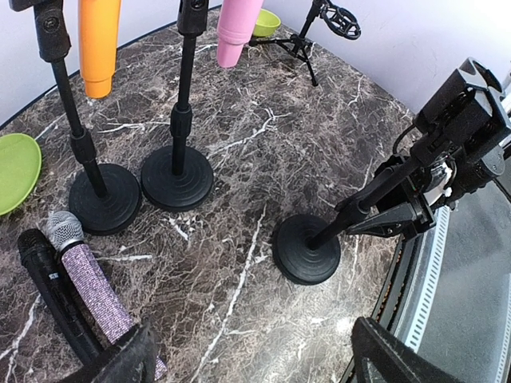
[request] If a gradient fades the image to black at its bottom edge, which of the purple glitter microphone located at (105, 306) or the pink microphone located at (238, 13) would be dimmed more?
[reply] the purple glitter microphone
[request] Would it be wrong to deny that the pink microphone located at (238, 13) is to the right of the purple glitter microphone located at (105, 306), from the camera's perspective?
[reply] yes
